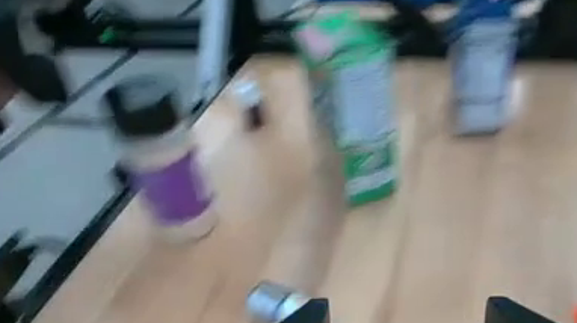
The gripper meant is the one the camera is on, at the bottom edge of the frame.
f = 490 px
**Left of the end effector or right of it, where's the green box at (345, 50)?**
Left.

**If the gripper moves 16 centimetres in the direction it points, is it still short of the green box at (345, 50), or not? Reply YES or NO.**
YES.

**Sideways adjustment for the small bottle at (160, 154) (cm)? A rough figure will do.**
14 centimetres to the left.

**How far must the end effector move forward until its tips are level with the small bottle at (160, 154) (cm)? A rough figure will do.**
Roughly 21 centimetres.

